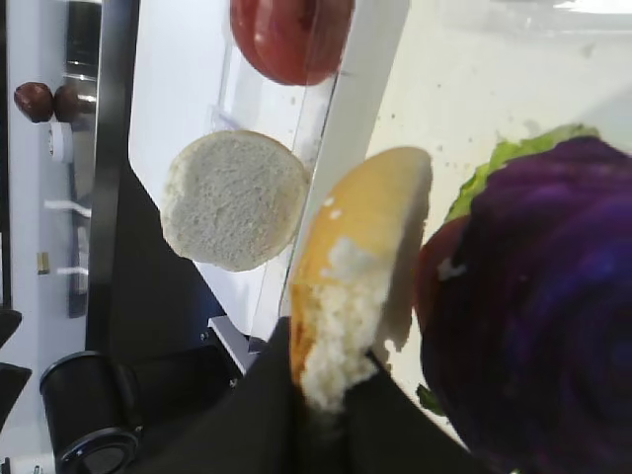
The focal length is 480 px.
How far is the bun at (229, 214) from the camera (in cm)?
28.9
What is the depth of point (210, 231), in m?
0.278
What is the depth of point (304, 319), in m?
0.081
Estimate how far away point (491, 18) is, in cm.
19.1
